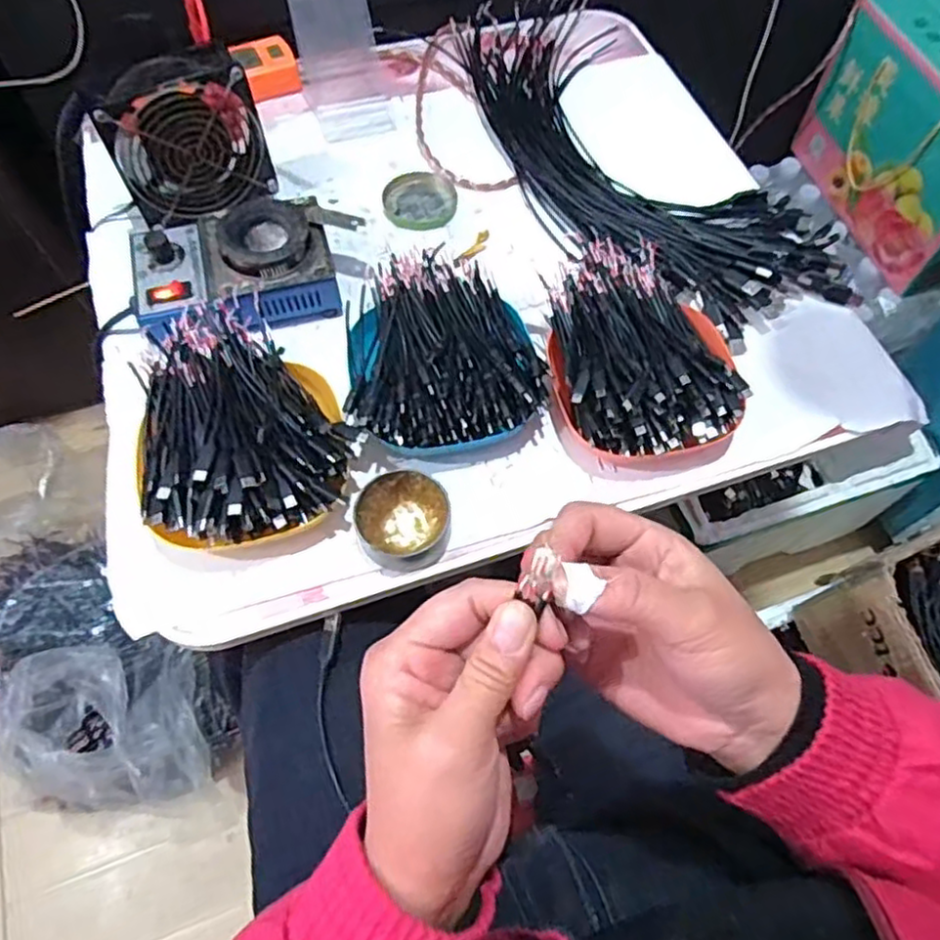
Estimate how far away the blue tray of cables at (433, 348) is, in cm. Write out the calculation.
Edges: (349, 367), (545, 368)
Physical size ≈ 14.8 cm
Size in pixels = √((545 - 349)² + (368 - 367)²) = 196 px
Focal length ≈ 690 px
Distance from the camera = focal length × physical size / size in pixels = 690 × 14.8 / 196 = 52.1 cm
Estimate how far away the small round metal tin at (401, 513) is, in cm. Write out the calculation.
Edges: (401, 469), (401, 569)
Physical size ≈ 6.8 cm
Size in pixels = 569 - 469 = 100 px
Distance from the camera = focal length × physical size / size in pixels = 690 × 6.8 / 100 = 46.9 cm
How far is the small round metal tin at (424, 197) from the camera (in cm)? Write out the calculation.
Edges: (382, 201), (457, 201)
Physical size ≈ 6.9 cm
Size in pixels = 457 - 382 = 75 px
Distance from the camera = focal length × physical size / size in pixels = 690 × 6.9 / 75 = 63.5 cm
